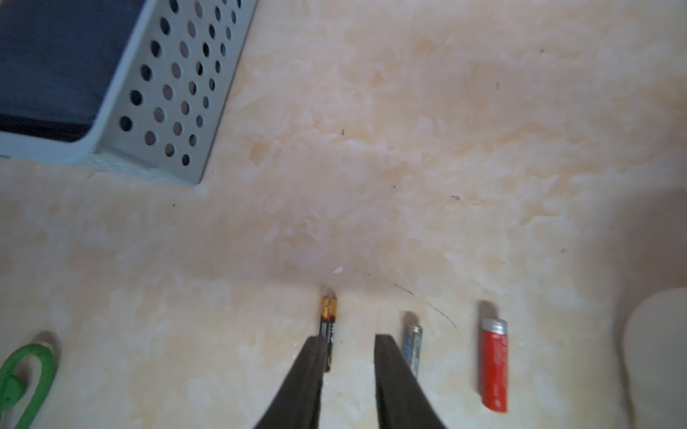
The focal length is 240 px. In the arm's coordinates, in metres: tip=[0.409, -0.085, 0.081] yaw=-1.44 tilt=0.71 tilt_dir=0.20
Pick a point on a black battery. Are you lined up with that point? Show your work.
Black battery: pixel (328, 326)
Where the gripper would land if it went straight down: (352, 316)
Gap right in the image ≈ -0.016 m
Gap up in the image ≈ -0.005 m
Image right, in the arm's axes = (cos(yaw), sin(yaw)) = (cos(-1.44), sin(-1.44)) = (0.130, -0.991)
Image up, in the arm's axes = (-sin(yaw), cos(yaw)) = (0.991, 0.130)
Move = gap right · image right + gap up · image up = -0.016 · (0.130, -0.991) + (-0.005) · (0.991, 0.130) = (-0.007, 0.015) m
New position = tip + move = (0.409, -0.085) + (-0.007, 0.015) = (0.402, -0.070) m
Distance to move = √((-0.007)² + 0.015²) = 0.017 m
Lined up (within 0.02 m)? 0.017 < 0.02, so yes
